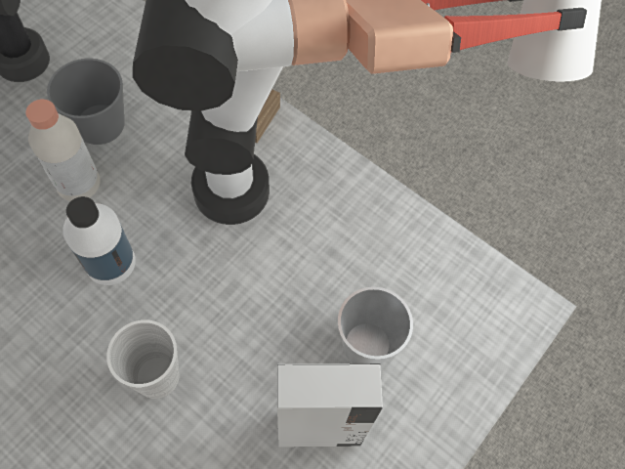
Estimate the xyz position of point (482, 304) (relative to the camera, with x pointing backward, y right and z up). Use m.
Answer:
(-0.819, 0.200, -0.082)

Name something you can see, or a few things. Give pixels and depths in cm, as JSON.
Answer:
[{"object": "box", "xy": [327, 404], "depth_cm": 57.3}]

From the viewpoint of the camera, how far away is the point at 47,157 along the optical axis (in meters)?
0.769

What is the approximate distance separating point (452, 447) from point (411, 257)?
22.5 cm

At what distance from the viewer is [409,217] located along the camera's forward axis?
866mm

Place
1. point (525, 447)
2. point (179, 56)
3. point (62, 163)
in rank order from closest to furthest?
1. point (179, 56)
2. point (62, 163)
3. point (525, 447)

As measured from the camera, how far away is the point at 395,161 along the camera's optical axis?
1.956 meters

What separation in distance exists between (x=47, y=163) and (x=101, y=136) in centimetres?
10.8

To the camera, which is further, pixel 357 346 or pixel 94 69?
pixel 94 69

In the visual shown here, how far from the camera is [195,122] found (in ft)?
2.340

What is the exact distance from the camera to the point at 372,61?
477mm

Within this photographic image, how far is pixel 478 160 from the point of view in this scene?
1968 mm

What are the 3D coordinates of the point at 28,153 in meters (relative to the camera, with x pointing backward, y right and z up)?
(-0.887, -0.361, 0.103)

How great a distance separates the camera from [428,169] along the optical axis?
6.394 feet

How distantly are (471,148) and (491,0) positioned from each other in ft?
4.694

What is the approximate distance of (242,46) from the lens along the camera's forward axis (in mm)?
489

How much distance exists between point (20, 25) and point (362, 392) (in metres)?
0.647
